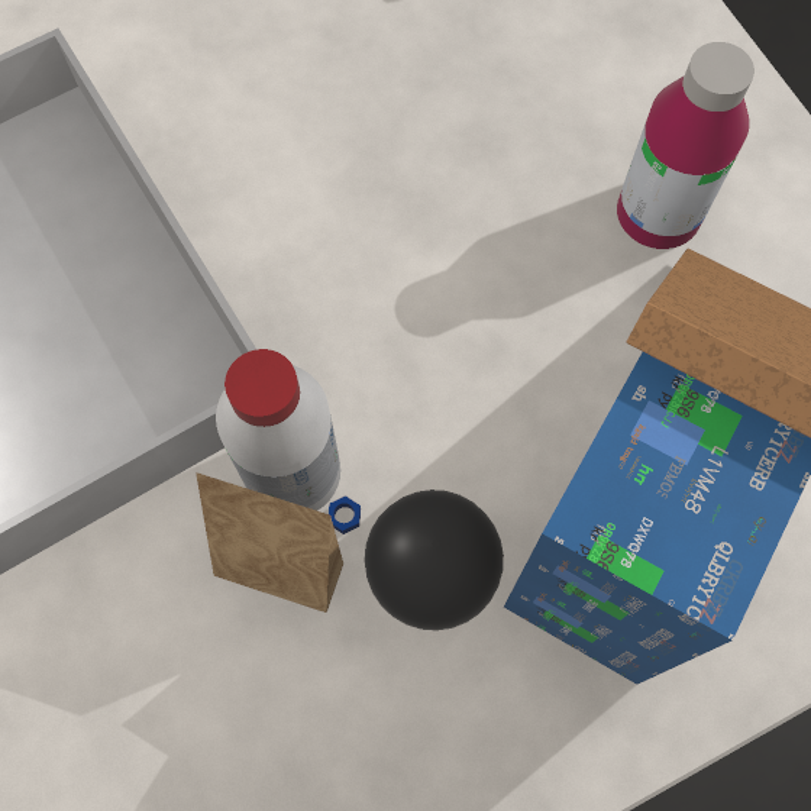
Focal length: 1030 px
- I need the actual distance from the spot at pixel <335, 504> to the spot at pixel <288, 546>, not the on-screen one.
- 62 mm
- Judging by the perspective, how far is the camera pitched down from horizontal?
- 69 degrees
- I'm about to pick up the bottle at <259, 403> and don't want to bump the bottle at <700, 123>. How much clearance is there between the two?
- 211 mm
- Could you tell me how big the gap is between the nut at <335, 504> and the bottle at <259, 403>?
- 3 mm
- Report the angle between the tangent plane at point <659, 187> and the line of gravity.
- 0 degrees
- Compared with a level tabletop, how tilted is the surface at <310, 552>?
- 75 degrees
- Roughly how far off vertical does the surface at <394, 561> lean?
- 53 degrees
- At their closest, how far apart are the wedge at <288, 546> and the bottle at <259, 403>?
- 13 mm
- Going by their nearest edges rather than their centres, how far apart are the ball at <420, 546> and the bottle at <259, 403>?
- 32 mm
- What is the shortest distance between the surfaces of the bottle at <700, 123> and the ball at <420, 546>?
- 193 mm
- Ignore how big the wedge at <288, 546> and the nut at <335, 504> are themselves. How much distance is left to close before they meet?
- 14 mm
